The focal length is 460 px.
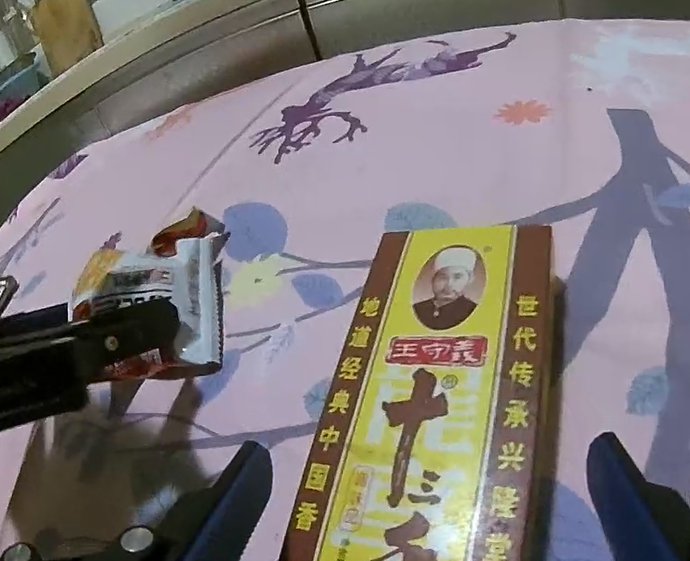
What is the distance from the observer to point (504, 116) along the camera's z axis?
0.243 m

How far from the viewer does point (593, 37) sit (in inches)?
12.32

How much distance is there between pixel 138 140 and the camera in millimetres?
530

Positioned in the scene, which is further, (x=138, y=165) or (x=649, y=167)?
(x=138, y=165)

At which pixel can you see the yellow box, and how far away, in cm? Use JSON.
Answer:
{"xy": [430, 421], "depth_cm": 10.6}

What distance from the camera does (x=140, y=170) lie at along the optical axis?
1.380ft

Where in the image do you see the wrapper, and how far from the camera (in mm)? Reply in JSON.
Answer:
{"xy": [152, 301], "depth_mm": 163}

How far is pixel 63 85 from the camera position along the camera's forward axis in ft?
2.072

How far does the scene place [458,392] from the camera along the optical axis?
108 mm

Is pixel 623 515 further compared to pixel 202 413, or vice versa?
pixel 202 413

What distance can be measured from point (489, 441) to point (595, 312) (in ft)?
0.223

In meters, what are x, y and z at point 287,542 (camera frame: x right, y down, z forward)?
(-0.017, 0.064, 0.101)

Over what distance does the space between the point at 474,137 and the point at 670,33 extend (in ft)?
0.878

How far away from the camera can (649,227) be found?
0.490ft

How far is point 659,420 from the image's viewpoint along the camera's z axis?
0.337ft

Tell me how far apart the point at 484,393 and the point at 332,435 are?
0.135ft

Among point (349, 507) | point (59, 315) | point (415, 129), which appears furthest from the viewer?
point (415, 129)

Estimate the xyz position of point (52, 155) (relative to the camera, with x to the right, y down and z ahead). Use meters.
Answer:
(-0.558, -0.242, 0.718)

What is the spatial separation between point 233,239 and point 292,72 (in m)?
0.321
